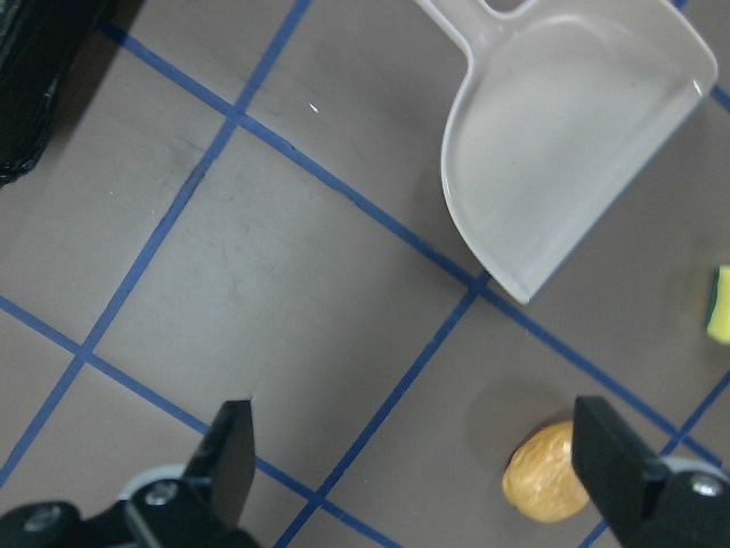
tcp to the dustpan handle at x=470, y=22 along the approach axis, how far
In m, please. 0.30 meters
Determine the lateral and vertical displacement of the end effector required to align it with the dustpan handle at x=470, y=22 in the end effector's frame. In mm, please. Right by 57 millimeters, up by 176 millimeters
